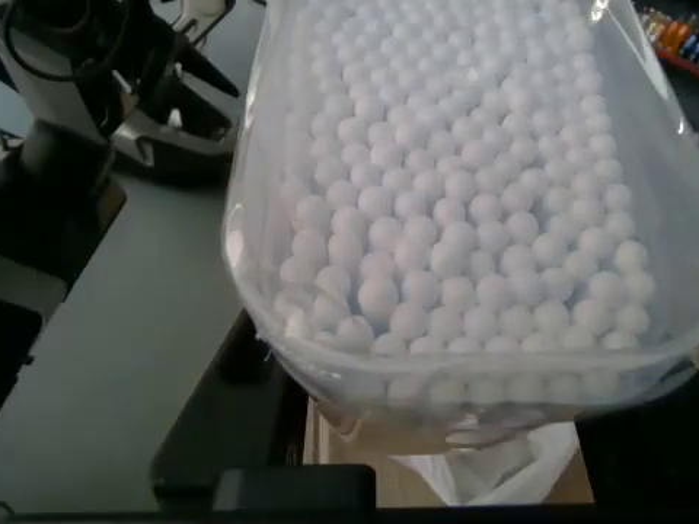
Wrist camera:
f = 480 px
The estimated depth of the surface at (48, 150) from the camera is 46 centimeters.
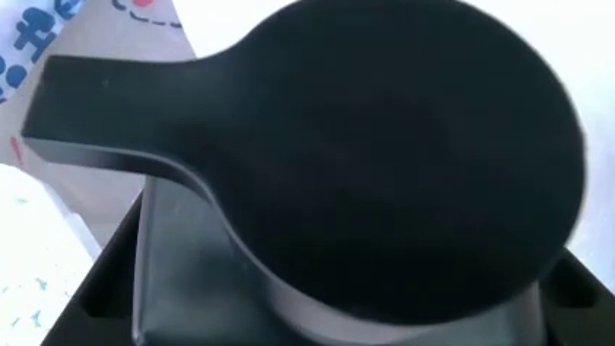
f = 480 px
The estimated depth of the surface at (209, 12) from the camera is 16 centimeters.
